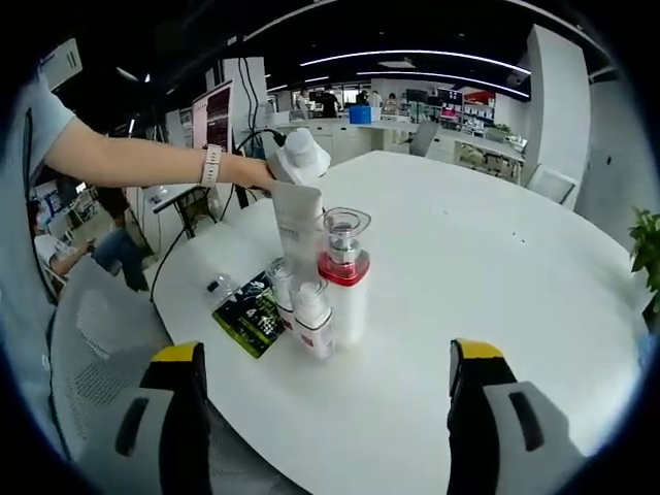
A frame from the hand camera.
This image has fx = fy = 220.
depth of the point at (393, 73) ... 3.94 m.
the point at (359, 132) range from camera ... 2.38 m.
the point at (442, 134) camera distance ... 1.85 m.
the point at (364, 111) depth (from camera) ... 2.29 m.
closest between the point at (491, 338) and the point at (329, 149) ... The point at (491, 338).
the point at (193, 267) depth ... 0.38 m.
